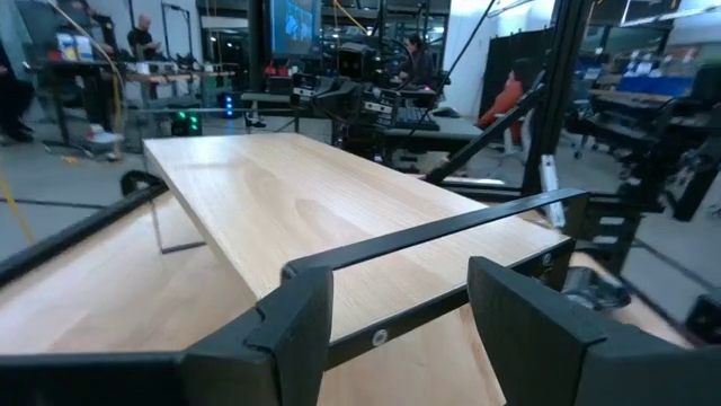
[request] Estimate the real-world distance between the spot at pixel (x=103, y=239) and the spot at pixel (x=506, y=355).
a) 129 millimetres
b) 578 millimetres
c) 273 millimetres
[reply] b
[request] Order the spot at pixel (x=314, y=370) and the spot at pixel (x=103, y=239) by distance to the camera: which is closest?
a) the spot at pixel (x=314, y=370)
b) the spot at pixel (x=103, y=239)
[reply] a
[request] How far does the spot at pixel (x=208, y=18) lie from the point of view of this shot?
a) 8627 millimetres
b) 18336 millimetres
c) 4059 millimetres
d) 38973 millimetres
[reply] c
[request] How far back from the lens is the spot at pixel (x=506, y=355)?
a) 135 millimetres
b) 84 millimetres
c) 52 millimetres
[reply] b
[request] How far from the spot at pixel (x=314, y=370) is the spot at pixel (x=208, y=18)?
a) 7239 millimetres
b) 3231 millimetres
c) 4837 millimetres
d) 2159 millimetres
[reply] c
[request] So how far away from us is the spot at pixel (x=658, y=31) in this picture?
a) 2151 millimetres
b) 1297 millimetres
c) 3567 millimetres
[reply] c
